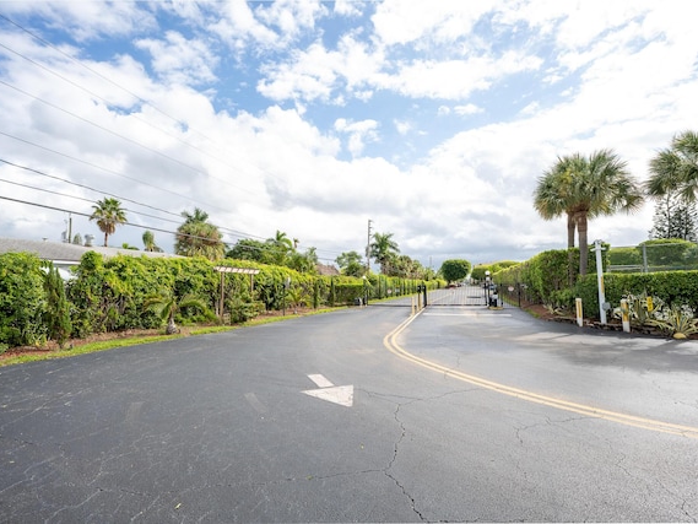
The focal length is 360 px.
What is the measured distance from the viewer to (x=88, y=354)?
862cm

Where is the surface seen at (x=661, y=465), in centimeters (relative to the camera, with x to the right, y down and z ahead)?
(253, 165, 305)

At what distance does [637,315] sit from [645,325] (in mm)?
345

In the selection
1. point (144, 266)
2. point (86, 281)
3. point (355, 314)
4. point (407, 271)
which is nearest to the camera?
point (86, 281)

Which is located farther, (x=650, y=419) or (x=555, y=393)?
(x=555, y=393)

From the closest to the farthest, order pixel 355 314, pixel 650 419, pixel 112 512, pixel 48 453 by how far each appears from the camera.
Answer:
pixel 112 512 < pixel 48 453 < pixel 650 419 < pixel 355 314

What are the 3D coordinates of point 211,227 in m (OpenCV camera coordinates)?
(-15.05, -3.72, 39.16)

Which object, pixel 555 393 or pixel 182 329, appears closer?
pixel 555 393

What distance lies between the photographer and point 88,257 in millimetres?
11012

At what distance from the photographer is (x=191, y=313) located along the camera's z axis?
15.1 meters

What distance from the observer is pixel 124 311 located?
12.1 m

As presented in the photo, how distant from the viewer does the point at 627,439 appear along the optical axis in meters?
3.55

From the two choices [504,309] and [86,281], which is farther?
[504,309]

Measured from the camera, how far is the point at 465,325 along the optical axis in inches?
537

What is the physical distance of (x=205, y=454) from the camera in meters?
3.24

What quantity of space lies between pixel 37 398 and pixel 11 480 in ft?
8.96

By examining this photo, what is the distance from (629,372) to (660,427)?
2.79m

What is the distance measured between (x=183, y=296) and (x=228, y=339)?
5.02 m

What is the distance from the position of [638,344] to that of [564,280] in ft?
30.4

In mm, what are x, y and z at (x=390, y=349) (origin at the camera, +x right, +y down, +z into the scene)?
(986, 2099, 8784)

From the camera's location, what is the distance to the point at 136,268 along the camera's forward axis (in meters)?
12.6

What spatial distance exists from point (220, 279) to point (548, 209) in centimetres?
1594

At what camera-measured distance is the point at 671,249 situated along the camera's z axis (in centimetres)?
1607
